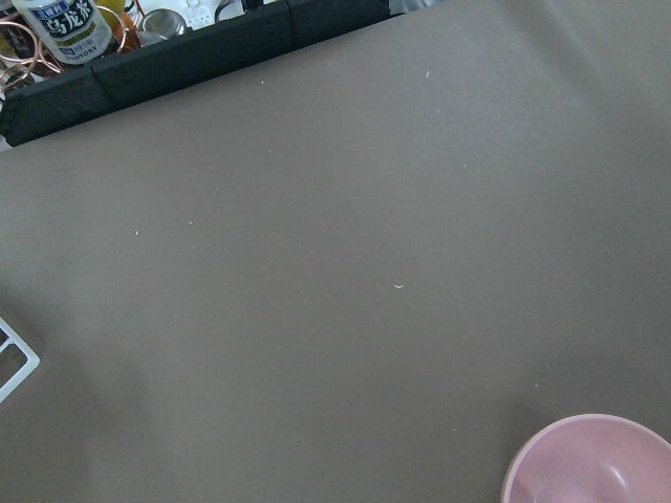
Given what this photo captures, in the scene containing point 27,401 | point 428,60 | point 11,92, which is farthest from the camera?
point 428,60

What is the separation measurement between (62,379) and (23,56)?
350 mm

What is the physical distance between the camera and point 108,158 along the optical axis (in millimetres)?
452

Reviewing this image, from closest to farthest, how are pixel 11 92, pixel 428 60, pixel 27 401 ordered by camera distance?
pixel 27 401
pixel 11 92
pixel 428 60

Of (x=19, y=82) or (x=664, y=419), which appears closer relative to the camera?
(x=664, y=419)

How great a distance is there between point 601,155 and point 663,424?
0.236 m

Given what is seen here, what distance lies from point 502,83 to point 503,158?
8.3 centimetres

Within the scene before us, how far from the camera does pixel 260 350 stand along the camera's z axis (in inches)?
15.62

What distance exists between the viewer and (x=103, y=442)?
375 millimetres

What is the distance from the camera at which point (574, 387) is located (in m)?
0.388

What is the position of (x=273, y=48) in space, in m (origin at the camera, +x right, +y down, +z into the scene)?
(-0.061, -0.201, 0.476)

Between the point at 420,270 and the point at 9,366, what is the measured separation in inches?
13.59

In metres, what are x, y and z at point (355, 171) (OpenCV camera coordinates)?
(0.018, -0.076, 0.446)

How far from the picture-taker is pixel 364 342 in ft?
1.306

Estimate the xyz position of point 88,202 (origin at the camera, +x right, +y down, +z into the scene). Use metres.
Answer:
(-0.222, -0.046, 0.438)

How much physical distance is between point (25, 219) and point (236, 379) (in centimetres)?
24.1

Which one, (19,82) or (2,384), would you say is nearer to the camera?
(2,384)

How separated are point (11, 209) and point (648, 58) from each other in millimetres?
624

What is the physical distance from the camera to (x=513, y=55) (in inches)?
19.08

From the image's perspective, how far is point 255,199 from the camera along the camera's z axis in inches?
17.23

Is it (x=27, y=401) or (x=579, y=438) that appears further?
(x=27, y=401)

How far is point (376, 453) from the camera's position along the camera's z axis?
14.66 inches

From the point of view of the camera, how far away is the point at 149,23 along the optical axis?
52.4cm
